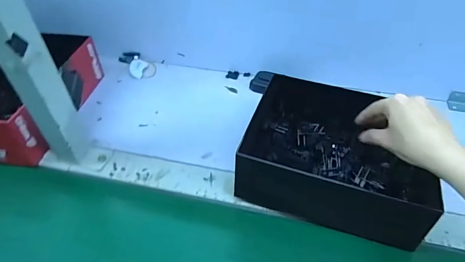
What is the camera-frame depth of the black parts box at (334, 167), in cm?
46.8
